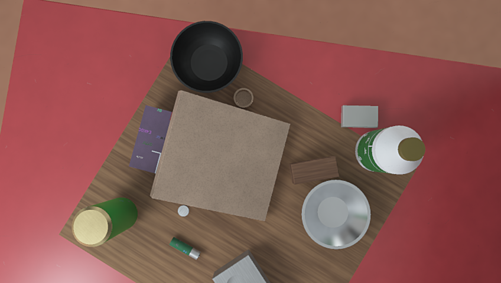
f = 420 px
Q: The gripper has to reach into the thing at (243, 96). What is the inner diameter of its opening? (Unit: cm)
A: 2.6
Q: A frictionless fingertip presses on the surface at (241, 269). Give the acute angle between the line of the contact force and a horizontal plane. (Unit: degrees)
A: 90
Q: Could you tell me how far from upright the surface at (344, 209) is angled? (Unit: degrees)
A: 89
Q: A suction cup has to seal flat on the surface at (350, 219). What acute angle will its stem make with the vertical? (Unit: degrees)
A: 44
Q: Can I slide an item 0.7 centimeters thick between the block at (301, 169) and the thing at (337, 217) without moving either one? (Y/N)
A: N
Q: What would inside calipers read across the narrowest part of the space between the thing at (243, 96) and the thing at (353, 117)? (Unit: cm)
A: 14.4
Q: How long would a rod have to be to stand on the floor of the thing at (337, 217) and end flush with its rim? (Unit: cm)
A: 2.5
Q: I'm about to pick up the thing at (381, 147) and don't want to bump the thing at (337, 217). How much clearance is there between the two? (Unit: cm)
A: 3.5
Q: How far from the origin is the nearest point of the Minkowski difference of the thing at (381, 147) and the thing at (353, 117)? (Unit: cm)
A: 0.4
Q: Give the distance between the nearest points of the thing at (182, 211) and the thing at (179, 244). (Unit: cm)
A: 3.5
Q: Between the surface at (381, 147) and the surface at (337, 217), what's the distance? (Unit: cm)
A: 16.5
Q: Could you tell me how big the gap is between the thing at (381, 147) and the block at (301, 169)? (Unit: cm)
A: 4.0
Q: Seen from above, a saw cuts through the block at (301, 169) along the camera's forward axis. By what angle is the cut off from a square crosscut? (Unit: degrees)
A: 10
